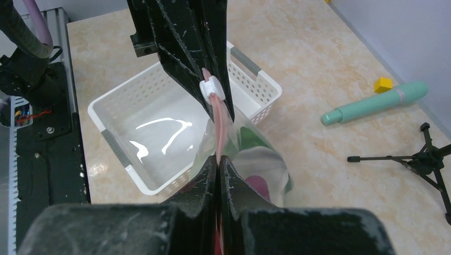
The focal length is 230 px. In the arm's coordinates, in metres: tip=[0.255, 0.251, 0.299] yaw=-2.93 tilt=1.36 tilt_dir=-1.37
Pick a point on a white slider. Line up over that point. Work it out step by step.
White slider: pixel (210, 86)
Going straight down, the gripper lands at: (219, 160)
Gap right in the picture ≈ -0.007 m
Gap up in the picture ≈ 0.038 m
Picture right, in the arm's axes = (cos(yaw), sin(yaw)) = (cos(-2.93), sin(-2.93)) = (-0.978, -0.210)
Picture up, in the arm's axes = (-sin(yaw), cos(yaw)) = (0.210, -0.978)
Move = gap right × picture right + gap up × picture up = -0.007 × (-0.978, -0.210) + 0.038 × (0.210, -0.978) = (0.015, -0.036) m
Target = tip + move = (0.255, 0.251) + (0.015, -0.036) = (0.270, 0.215) m
Distance to move = √(0.015² + (-0.036)²) = 0.039 m
Lined up before moving (within 0.02 m)? 0.039 ≥ 0.02, so no
